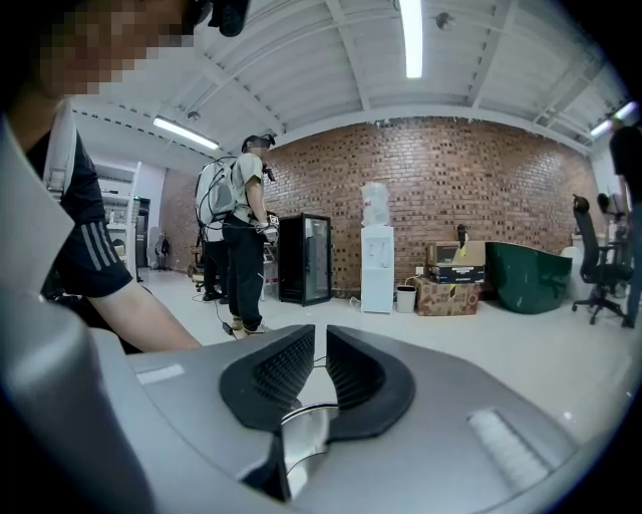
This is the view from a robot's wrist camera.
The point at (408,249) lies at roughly 161 cm from the camera.
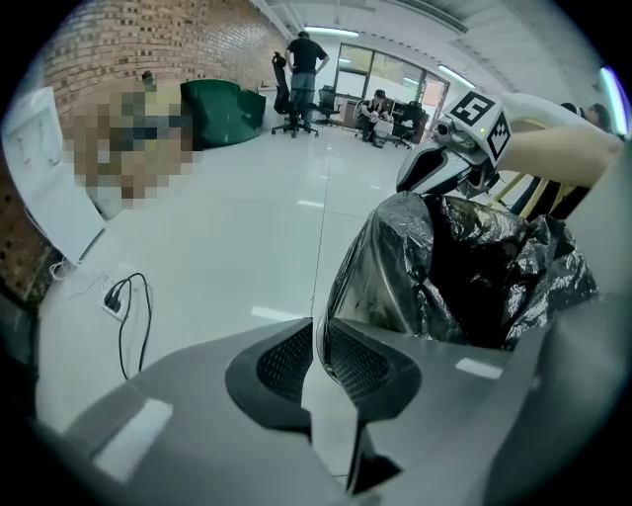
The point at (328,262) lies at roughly 46 cm from the camera.
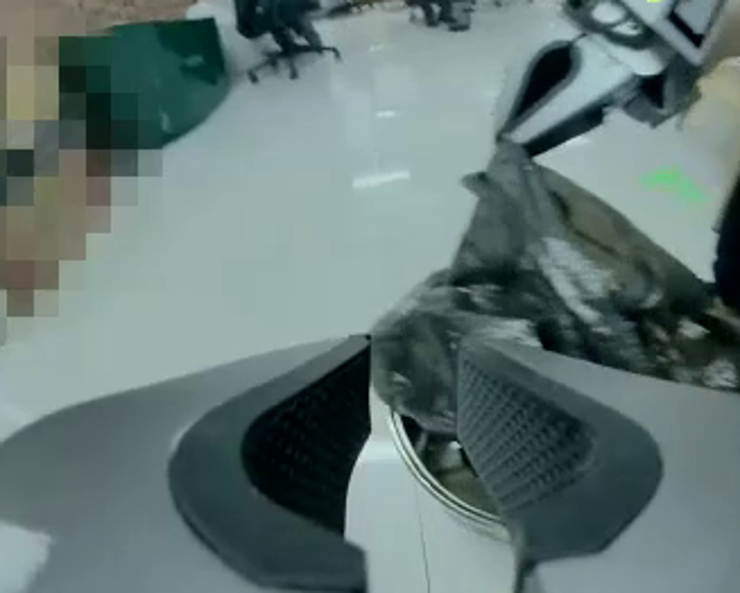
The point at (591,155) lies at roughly 84 cm from the camera.
